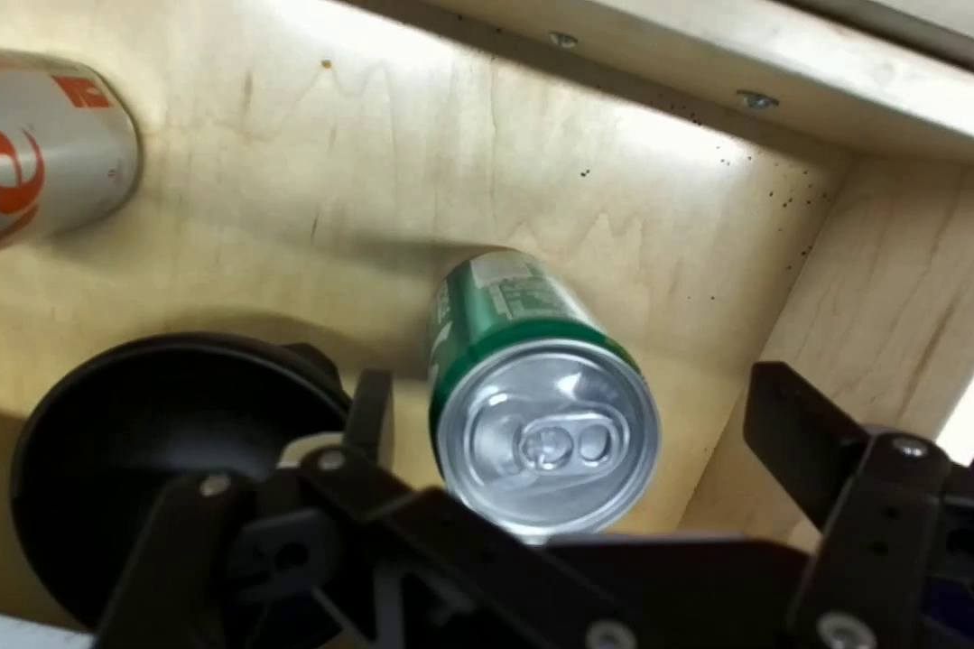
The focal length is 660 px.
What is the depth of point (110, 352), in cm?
19.5
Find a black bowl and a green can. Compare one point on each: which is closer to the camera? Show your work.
Black bowl: at (161, 424), depth ≈ 21.9 cm
Green can: at (552, 443), depth ≈ 15.8 cm
Compare the depths: 15.8 < 21.9
Closer to the camera: green can
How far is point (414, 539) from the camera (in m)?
0.089
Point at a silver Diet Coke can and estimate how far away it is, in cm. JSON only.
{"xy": [34, 163], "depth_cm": 17.2}
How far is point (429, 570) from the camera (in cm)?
8.6
